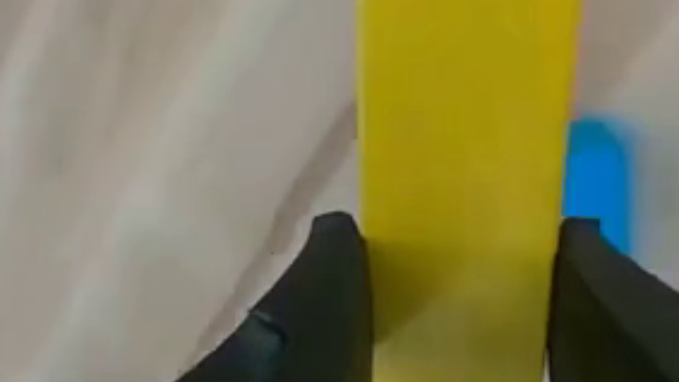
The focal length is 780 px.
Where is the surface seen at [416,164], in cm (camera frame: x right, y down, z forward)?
(0.9, -0.3, 9.0)

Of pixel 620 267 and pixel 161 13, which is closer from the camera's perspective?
pixel 620 267

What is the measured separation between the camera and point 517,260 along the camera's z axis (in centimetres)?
9.3

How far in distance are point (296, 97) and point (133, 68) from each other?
4.2 centimetres

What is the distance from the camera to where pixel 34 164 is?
21.3cm

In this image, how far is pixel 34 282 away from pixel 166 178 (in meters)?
0.05

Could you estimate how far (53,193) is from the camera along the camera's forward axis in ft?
0.70

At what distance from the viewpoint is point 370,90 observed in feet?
0.29

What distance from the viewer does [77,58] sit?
0.20 metres

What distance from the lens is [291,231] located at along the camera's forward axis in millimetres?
205

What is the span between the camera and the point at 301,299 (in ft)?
0.27

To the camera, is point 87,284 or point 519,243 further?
point 87,284

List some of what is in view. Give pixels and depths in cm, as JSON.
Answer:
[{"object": "yellow block", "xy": [466, 111], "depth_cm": 8.6}]

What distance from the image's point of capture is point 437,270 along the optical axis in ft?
0.32

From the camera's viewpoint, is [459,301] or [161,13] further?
[161,13]

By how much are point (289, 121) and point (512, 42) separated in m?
0.12

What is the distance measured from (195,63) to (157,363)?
0.09 meters

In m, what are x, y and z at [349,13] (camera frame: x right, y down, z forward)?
(0.002, -0.042, 0.183)
